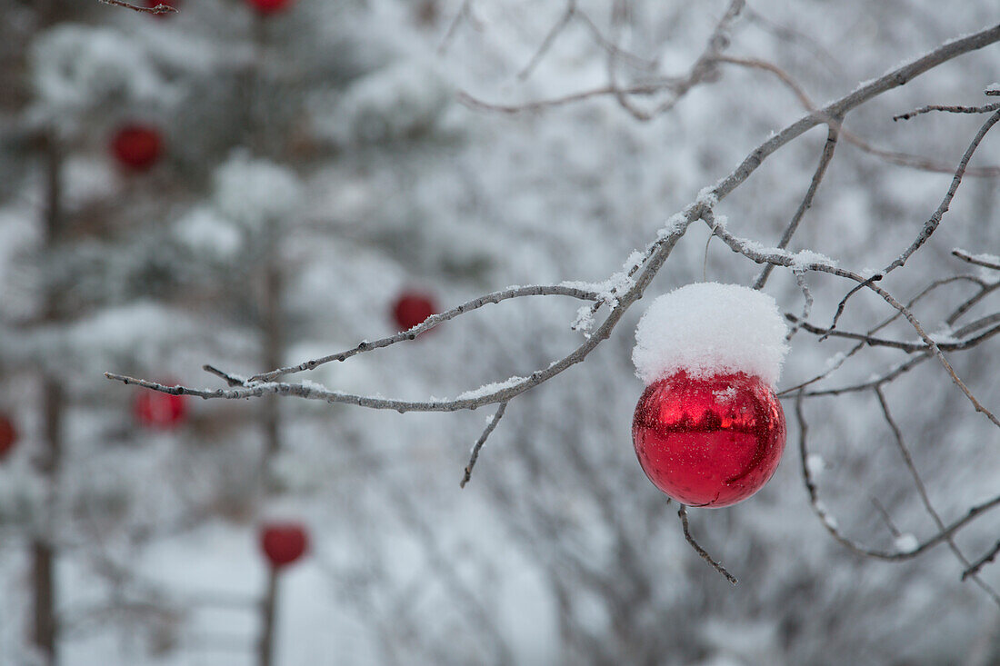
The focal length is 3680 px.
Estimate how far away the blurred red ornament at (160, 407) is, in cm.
720.0
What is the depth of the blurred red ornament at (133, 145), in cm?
717.1
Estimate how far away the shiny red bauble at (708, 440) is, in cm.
318.8
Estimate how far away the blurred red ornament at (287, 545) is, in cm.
715.1
